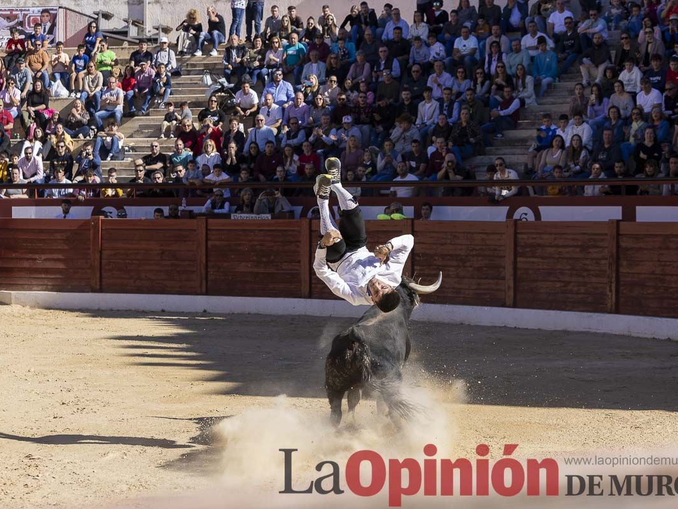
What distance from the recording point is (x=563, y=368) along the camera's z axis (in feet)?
29.0

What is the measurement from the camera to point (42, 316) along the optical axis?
13.6 m

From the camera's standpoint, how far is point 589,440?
6.04 metres

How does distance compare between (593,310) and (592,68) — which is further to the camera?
(592,68)

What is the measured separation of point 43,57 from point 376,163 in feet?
31.9

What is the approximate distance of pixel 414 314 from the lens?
41.1 ft

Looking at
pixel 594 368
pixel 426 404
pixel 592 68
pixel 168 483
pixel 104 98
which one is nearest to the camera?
pixel 168 483

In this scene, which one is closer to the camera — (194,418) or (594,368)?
(194,418)

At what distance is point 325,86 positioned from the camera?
52.5 feet

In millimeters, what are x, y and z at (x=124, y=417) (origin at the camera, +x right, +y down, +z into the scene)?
(-1547, 1169, 6992)

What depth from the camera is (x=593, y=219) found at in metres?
11.6

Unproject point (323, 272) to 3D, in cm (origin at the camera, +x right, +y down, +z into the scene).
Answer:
(-10, 11, 611)

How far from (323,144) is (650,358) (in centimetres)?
673

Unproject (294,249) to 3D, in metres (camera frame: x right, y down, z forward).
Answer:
(-0.62, -0.08, 13.59)

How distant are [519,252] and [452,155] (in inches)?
70.7

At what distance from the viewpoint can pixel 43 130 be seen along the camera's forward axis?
18700 millimetres

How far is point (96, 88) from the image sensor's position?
19271 mm

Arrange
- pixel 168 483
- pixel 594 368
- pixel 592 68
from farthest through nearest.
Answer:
1. pixel 592 68
2. pixel 594 368
3. pixel 168 483

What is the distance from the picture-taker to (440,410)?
6.55m

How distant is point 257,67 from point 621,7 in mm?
6484

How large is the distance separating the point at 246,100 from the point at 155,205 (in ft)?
9.74

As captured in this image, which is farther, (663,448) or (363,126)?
(363,126)

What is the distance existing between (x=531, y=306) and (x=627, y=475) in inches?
272
